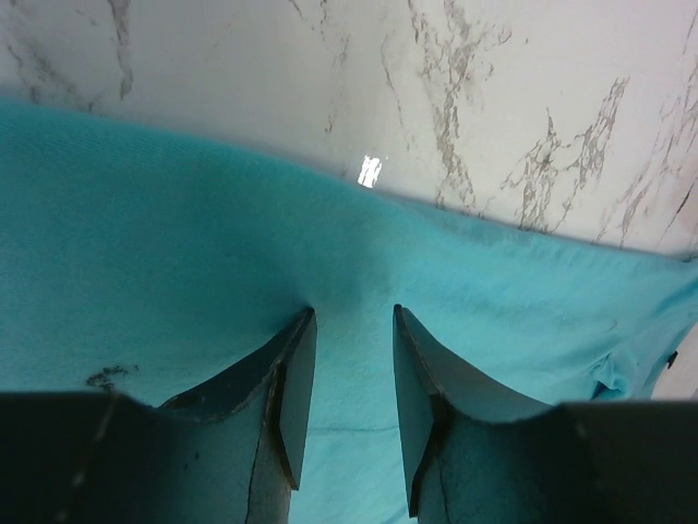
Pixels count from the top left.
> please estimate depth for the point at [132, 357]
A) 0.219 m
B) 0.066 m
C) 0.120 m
C) 0.120 m
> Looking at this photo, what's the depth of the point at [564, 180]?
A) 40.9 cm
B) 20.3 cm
B) 20.3 cm
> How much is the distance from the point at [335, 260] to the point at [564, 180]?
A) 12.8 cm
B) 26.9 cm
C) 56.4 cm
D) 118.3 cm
A) 12.8 cm
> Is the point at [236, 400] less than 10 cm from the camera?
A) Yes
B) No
A) Yes
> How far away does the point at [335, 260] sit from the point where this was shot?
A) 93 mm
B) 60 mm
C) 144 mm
C) 144 mm
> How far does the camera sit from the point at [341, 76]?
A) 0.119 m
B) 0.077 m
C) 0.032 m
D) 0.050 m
A) 0.119 m
